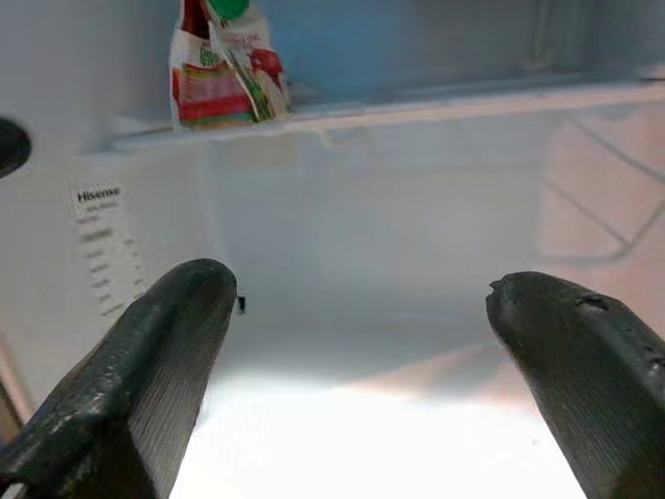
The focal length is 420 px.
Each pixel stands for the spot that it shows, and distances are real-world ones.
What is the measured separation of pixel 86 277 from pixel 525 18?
401mm

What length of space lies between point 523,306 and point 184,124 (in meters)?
0.259

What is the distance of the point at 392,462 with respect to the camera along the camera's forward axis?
0.230 metres

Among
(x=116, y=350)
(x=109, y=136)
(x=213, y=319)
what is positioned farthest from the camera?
(x=109, y=136)

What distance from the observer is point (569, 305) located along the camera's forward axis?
2.92 inches

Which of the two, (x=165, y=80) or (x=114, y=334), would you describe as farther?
(x=165, y=80)

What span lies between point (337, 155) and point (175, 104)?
0.125 metres

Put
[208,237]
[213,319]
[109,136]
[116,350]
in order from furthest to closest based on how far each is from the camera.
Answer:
[208,237], [109,136], [213,319], [116,350]

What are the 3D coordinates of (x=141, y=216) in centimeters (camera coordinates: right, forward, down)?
(-14.3, 31.2, -2.1)

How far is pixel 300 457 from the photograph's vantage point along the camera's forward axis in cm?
23.9

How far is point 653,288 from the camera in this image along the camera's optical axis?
0.254 m

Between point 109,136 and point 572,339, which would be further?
point 109,136

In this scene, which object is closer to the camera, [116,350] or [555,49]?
[116,350]

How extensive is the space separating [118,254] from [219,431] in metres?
0.141

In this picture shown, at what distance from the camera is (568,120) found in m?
0.274

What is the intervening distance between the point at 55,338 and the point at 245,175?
0.189 metres

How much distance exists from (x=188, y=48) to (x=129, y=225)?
12.9cm

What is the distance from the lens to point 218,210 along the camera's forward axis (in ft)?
1.260

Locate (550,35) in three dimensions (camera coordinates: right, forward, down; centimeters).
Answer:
(18.5, 35.4, -17.8)

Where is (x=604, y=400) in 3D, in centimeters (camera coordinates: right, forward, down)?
(4.3, 6.6, 2.5)

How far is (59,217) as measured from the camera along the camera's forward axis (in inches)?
10.04

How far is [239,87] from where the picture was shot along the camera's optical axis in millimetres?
273

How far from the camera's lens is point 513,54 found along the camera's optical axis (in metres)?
0.369
